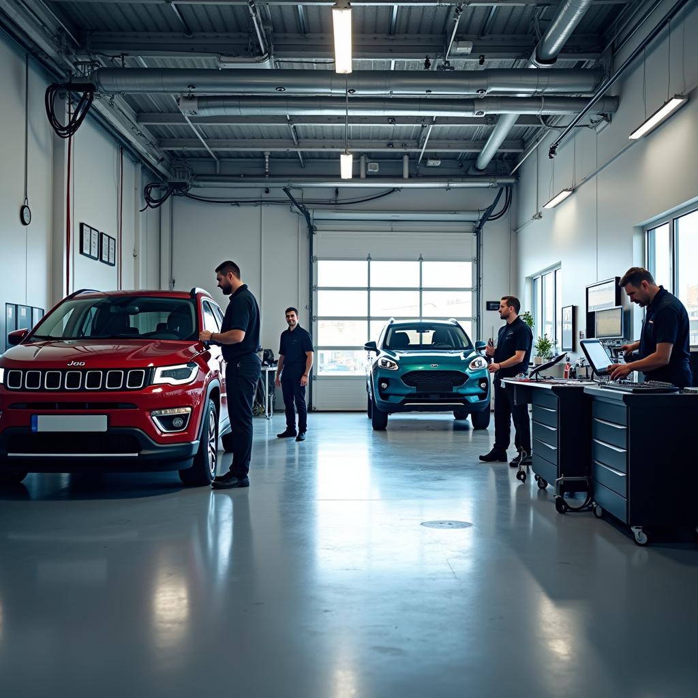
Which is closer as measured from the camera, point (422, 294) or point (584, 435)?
point (584, 435)

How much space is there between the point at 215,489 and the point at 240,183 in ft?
34.2

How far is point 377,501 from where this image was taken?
16.7 ft

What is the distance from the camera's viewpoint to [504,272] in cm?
1584

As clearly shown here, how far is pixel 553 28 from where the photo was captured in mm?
8219

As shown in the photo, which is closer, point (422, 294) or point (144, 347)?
point (144, 347)

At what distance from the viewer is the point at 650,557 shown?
364 cm

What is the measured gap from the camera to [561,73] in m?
9.24

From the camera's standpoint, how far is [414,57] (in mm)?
9758

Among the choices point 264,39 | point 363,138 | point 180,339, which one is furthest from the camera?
point 363,138

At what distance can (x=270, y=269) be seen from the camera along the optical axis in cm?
1553

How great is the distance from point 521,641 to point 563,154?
36.1 ft

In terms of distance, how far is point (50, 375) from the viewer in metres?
4.90

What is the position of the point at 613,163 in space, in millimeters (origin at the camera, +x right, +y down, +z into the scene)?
(3702, -2603, 9836)

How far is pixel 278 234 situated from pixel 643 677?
553 inches

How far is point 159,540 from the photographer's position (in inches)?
156

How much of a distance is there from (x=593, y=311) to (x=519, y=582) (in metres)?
7.96

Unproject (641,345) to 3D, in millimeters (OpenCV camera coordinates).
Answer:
(2017, -26, 4836)

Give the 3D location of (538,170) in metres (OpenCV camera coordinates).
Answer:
(3.68, -3.47, 13.66)

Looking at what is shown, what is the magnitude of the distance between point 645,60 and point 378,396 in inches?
213

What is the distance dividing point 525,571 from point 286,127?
36.7 feet

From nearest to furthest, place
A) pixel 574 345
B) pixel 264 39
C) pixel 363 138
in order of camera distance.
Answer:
1. pixel 264 39
2. pixel 574 345
3. pixel 363 138

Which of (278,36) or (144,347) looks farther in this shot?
(278,36)
